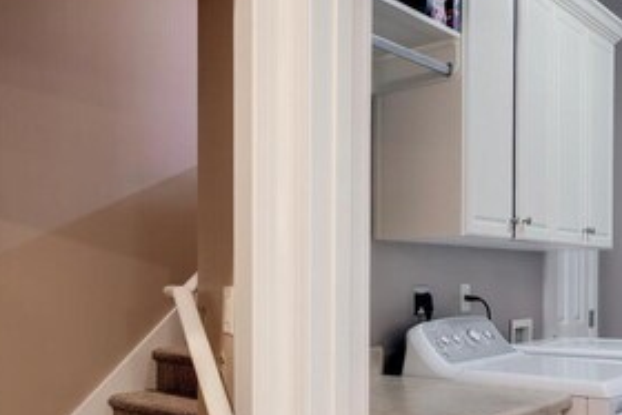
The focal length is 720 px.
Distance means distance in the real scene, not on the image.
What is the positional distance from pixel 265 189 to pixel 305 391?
0.38 m

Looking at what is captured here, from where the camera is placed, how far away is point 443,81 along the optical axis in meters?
2.56

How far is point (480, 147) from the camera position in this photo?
2602 millimetres

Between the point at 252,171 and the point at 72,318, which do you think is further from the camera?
the point at 72,318

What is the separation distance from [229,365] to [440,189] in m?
1.13

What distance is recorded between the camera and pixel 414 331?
256 cm

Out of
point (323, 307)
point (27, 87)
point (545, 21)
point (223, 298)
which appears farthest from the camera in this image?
point (545, 21)

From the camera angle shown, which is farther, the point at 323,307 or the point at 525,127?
the point at 525,127

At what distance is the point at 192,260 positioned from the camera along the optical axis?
9.98ft

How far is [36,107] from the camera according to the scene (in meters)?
2.56

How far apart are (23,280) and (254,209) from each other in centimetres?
143

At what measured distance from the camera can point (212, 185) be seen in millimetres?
1904

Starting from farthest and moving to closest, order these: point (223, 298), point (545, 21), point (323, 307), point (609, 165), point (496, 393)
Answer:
1. point (609, 165)
2. point (545, 21)
3. point (496, 393)
4. point (223, 298)
5. point (323, 307)

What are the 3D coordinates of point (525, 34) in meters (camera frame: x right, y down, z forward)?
(0.74, -0.61, 2.90)

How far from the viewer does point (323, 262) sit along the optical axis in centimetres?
134

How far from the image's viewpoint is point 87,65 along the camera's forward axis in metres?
2.77

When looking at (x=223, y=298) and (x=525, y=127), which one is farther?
(x=525, y=127)

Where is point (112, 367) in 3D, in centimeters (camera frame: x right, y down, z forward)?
(-78, 63, 269)

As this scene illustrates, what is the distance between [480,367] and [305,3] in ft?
5.14

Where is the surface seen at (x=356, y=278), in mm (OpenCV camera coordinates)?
(80, 139, 1404)

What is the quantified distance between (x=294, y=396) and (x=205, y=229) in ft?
2.40

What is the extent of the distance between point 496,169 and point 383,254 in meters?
0.47

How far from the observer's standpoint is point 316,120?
1.35 meters
